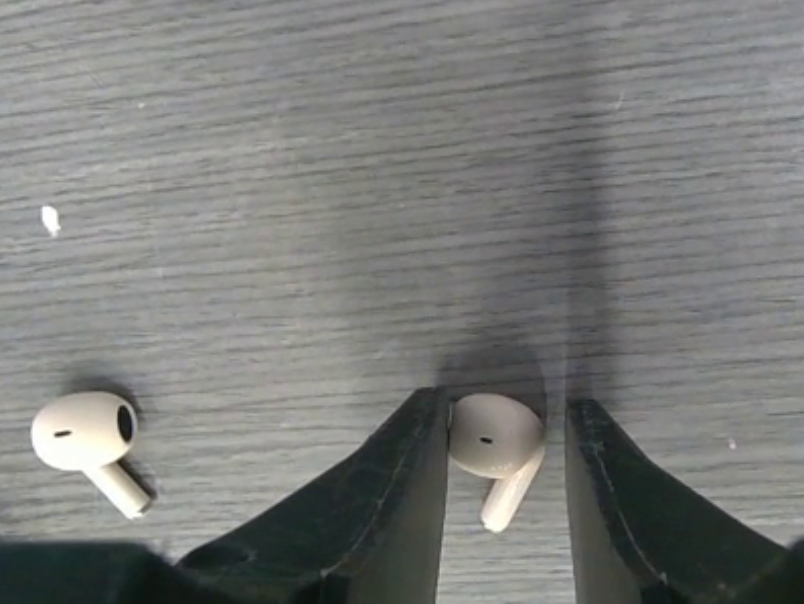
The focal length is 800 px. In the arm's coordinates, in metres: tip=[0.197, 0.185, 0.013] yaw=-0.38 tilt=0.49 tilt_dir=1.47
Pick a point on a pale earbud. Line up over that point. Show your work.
Pale earbud: at (84, 430)
Going straight down, the gripper lands at: (502, 419)
Error right in the image ≈ -0.080 m
Error up in the image ≈ -0.005 m
Image right, in the arm's axes = (cos(yaw), sin(yaw)) = (cos(-0.38), sin(-0.38)) = (0.929, -0.371)
Image up, in the arm's axes = (-sin(yaw), cos(yaw)) = (0.371, 0.929)
Move = error right · image right + error up · image up = -0.080 · (0.929, -0.371) + (-0.005) · (0.371, 0.929) = (-0.076, 0.025) m
Target = tip + move = (0.197, 0.185) + (-0.076, 0.025) = (0.121, 0.210) m
Length of the move = √((-0.076)² + 0.025²) = 0.080 m
Lined up to begin with (within 0.02 m)? 0.080 ≥ 0.02, so no
